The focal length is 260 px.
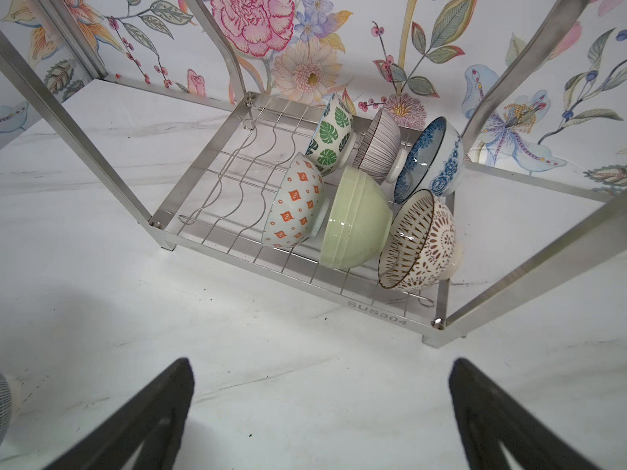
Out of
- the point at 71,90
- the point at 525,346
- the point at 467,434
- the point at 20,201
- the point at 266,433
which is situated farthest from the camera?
the point at 71,90

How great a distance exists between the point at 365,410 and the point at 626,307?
368mm

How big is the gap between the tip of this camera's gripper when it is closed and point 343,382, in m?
0.241

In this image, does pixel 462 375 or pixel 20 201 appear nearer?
pixel 462 375

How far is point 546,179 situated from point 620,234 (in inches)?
18.16

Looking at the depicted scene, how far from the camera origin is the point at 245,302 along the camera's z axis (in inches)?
13.96

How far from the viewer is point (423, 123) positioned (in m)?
0.482

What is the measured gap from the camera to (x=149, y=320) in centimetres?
34.6

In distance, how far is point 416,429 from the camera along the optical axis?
0.937ft

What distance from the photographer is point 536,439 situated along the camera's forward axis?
0.199 ft

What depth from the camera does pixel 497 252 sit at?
382 mm

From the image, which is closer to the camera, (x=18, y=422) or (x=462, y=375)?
(x=462, y=375)

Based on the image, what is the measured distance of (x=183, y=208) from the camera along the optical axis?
1.404ft

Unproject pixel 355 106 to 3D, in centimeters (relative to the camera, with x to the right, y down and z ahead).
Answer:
(8.1, -23.6, 50.0)

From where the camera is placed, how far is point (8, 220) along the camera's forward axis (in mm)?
422

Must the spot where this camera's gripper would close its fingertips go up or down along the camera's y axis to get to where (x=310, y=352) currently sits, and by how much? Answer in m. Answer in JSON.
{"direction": "down", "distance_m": 0.086}

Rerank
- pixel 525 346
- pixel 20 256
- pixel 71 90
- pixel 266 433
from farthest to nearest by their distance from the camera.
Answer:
1. pixel 71 90
2. pixel 20 256
3. pixel 525 346
4. pixel 266 433

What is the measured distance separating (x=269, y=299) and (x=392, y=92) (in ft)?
1.283

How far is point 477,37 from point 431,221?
0.305 meters

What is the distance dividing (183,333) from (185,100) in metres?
0.497

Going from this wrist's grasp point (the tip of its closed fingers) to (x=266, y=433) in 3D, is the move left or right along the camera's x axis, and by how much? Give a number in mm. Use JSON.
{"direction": "left", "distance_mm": 50}

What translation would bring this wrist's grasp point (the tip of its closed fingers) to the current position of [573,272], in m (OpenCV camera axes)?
(0.148, -0.026, 0.051)

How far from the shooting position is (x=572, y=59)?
13.44 inches

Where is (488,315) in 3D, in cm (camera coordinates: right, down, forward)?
(14.3, 6.2, 21.5)

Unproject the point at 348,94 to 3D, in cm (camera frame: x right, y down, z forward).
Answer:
(6.7, -25.0, 48.7)

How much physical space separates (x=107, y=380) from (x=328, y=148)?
36.9cm
